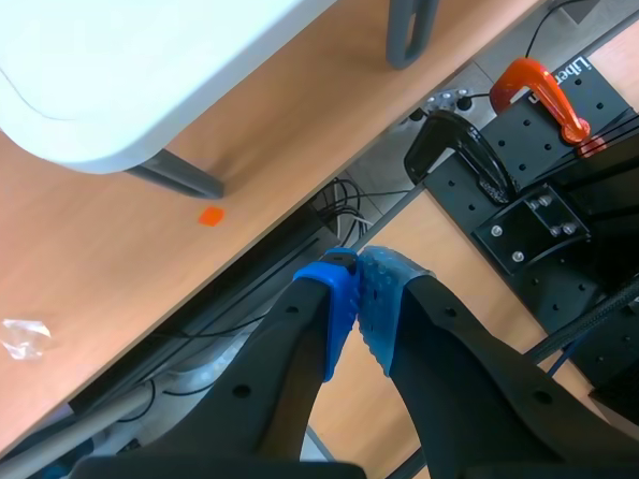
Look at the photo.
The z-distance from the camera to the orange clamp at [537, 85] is 39 cm.
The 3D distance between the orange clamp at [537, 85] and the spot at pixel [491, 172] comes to 9 cm.
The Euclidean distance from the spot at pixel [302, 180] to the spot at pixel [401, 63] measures 15 cm.
